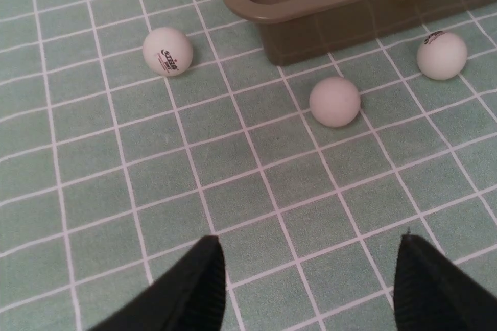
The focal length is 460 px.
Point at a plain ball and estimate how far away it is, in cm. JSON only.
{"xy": [335, 101], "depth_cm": 34.9}
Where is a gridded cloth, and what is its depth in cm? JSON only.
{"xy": [131, 161], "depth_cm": 35.6}
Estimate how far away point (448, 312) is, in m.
0.08
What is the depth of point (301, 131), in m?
0.37
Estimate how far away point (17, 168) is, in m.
0.35
